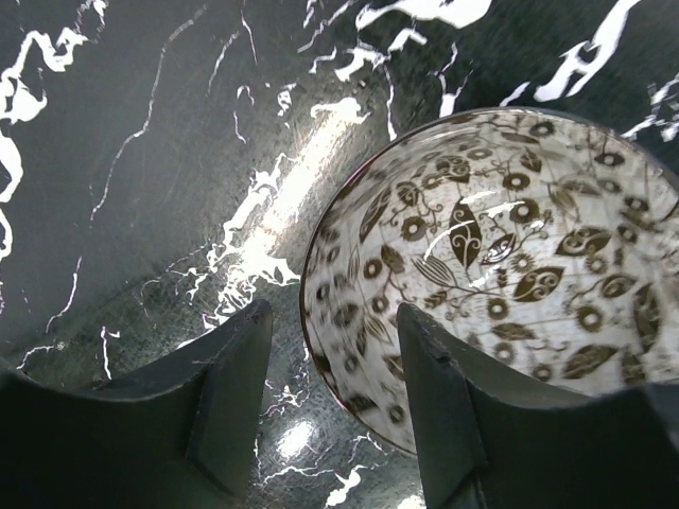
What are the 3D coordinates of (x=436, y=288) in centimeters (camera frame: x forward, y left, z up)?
(17.2, -4.0, -1.3)

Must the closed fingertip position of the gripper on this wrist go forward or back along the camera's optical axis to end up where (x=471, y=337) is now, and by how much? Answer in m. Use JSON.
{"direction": "forward", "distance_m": 0.022}

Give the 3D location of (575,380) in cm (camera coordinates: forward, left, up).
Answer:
(15.9, -9.1, -4.7)

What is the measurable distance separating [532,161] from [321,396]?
143 mm

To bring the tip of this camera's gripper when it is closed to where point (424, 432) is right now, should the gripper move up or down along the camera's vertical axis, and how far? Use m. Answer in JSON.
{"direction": "down", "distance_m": 0.025}

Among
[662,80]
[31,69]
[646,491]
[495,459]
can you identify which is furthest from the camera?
[31,69]

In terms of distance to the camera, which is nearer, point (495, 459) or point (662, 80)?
point (495, 459)

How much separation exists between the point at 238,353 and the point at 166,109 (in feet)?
0.430

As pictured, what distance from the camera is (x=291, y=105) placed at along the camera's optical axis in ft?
0.560

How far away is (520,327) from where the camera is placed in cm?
16.6

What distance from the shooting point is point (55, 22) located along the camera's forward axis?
0.177 meters

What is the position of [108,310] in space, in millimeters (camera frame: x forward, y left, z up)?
(216, 122, -27)

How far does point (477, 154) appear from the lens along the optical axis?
149mm

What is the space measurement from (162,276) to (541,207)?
0.173 metres

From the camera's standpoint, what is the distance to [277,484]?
9.03 inches

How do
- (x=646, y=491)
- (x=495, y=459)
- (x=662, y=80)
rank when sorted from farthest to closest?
1. (x=662, y=80)
2. (x=495, y=459)
3. (x=646, y=491)

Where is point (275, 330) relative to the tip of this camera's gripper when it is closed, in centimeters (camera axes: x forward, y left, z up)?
(5.2, 3.0, -1.6)

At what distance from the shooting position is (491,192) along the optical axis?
0.157m

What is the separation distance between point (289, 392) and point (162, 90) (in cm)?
15.4

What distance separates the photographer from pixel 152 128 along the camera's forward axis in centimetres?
18.3

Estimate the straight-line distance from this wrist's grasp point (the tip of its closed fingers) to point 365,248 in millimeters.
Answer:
32

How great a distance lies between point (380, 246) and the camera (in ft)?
0.554

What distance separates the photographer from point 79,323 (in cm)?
22.1

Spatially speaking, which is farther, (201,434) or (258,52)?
(258,52)

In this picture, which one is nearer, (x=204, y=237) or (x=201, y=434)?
(x=201, y=434)

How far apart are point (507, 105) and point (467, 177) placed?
0.032 metres

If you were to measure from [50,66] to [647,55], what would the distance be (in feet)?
0.795
